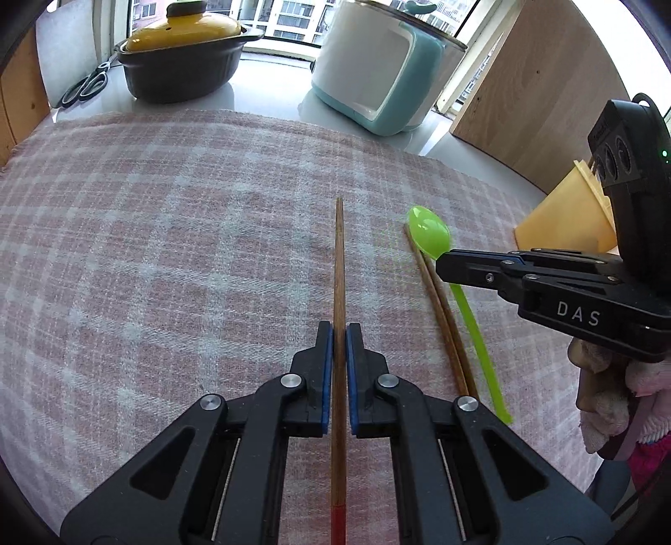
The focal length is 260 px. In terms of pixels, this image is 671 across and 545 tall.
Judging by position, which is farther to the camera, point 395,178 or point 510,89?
point 510,89

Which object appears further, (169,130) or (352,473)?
(169,130)

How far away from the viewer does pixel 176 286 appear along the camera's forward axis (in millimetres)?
133

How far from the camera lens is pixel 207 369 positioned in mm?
119

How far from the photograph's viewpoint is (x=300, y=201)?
19.2 centimetres

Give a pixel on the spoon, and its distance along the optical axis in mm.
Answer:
(430,235), 161 mm

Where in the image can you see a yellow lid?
[183,33]

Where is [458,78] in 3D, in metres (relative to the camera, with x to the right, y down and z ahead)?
(0.224, -0.345, 0.346)

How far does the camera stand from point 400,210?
22.3 centimetres

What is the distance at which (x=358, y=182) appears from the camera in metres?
0.22

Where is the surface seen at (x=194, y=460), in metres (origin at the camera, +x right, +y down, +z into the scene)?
(-0.035, 0.048, 0.042)

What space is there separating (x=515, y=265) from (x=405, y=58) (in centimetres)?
19.9

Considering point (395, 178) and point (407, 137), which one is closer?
point (395, 178)

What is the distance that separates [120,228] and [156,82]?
6.88 inches

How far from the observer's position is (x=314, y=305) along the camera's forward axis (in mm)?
157

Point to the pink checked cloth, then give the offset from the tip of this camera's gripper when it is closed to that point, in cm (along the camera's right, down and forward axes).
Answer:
(168, 252), offset (-10.7, -4.3, 1.0)

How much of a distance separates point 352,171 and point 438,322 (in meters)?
0.15

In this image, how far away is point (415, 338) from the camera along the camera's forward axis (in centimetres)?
16.9

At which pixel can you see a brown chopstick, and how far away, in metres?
(339, 260), 0.149 metres

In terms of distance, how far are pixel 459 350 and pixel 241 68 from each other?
1.470ft

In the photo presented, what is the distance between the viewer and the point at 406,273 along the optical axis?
0.19m
